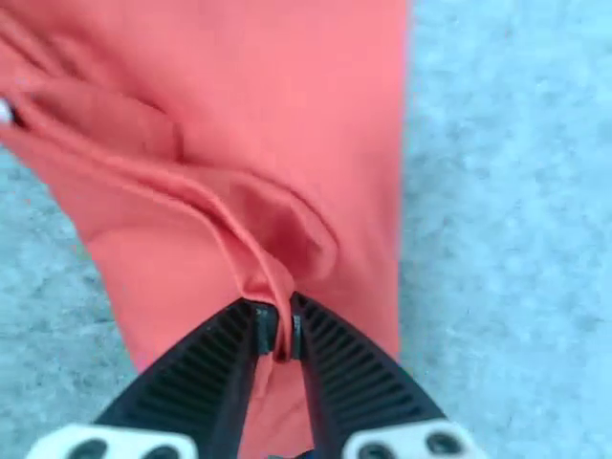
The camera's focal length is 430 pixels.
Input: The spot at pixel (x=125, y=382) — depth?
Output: 177 millimetres
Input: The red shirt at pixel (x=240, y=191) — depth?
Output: 153 millimetres
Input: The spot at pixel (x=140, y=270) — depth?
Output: 149 millimetres
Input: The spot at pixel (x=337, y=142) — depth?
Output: 168 millimetres
